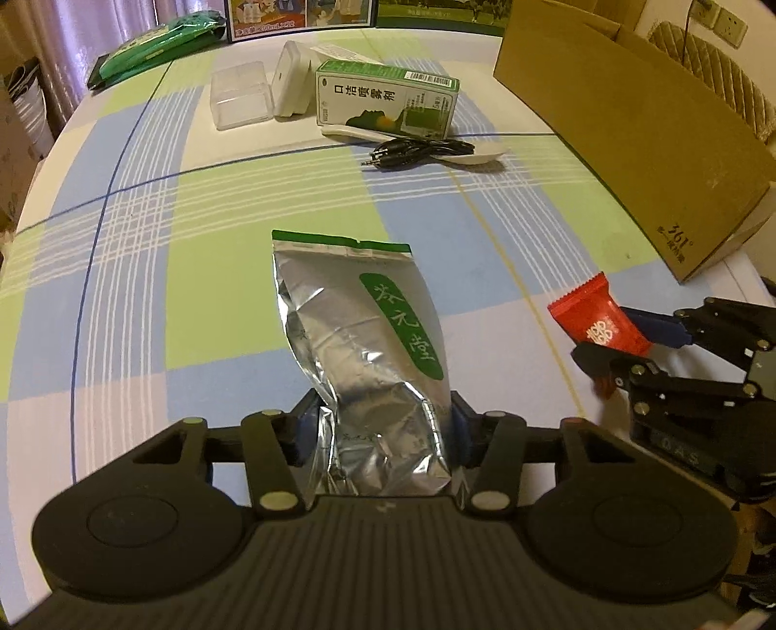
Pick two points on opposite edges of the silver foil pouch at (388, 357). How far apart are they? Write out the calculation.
Actual span ≈ 5.7 cm
Edge pixels: (301, 370), (444, 350)
Apparent span = √((444 - 301)² + (370 - 350)²) = 144 px
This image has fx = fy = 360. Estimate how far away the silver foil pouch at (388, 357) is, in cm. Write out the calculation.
Distance from the camera = focal length × actual span / apparent span = 360 × 5.7 / 144 = 14.2 cm
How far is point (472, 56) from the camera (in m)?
0.411
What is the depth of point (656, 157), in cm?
22.0
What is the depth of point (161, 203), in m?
0.231
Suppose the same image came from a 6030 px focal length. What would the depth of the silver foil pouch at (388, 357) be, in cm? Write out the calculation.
Distance from the camera = focal length × actual span / apparent span = 6030 × 5.7 / 144 = 238.7 cm
